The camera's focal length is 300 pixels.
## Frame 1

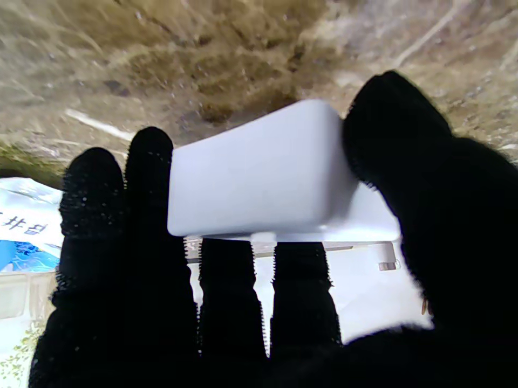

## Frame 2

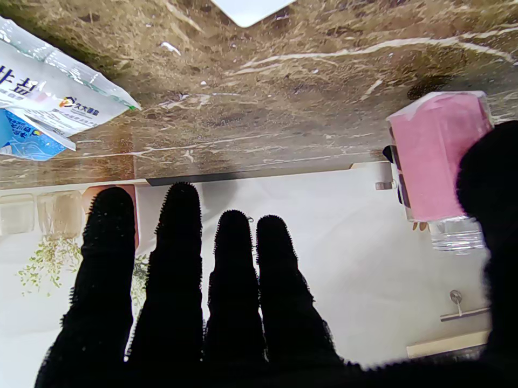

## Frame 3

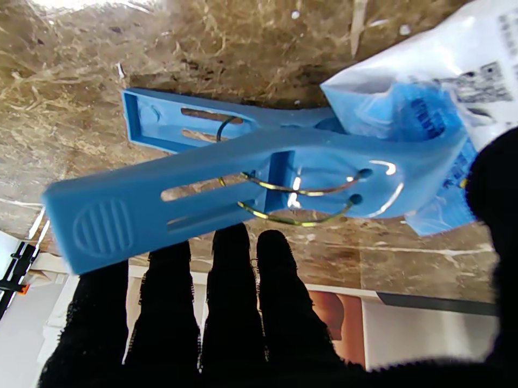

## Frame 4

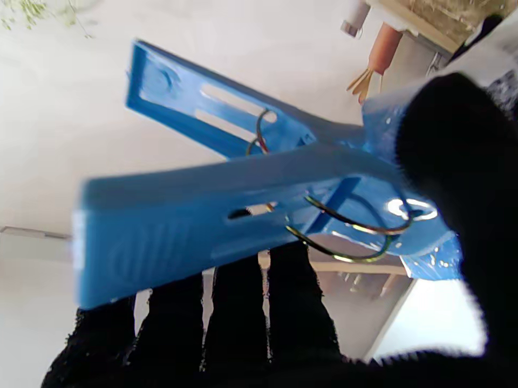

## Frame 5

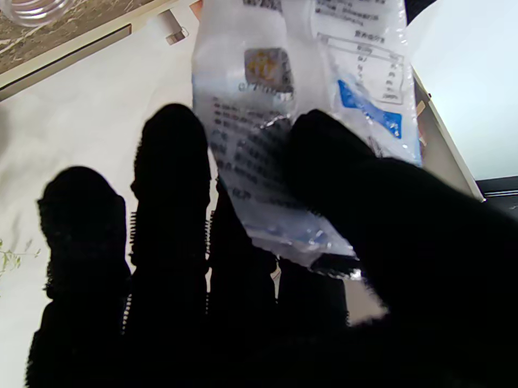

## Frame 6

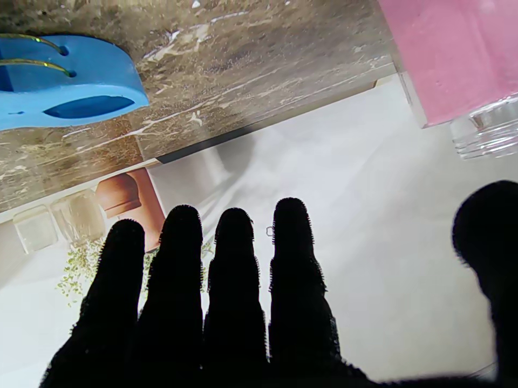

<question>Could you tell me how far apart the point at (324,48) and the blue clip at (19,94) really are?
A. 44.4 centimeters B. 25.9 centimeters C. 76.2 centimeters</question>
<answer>B</answer>
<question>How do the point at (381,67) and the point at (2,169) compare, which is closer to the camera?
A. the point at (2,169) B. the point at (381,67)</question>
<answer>A</answer>
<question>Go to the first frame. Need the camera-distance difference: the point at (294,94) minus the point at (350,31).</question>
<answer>2.3 centimeters.</answer>
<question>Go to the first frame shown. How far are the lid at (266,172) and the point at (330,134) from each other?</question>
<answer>1.9 centimeters.</answer>
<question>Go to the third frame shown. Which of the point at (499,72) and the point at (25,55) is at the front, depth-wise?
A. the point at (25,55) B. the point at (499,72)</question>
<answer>B</answer>
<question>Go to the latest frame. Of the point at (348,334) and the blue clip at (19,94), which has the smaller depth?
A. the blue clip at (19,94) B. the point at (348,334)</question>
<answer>A</answer>
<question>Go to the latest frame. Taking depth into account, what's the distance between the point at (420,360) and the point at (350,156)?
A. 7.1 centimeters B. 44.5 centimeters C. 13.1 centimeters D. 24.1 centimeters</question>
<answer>B</answer>
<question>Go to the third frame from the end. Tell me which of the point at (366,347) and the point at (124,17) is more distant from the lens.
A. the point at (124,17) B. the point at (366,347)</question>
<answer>B</answer>
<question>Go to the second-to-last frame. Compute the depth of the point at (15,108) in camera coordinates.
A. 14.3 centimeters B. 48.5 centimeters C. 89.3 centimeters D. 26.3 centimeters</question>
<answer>B</answer>
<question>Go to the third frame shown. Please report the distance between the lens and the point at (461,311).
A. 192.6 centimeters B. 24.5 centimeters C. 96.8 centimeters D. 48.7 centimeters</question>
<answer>D</answer>
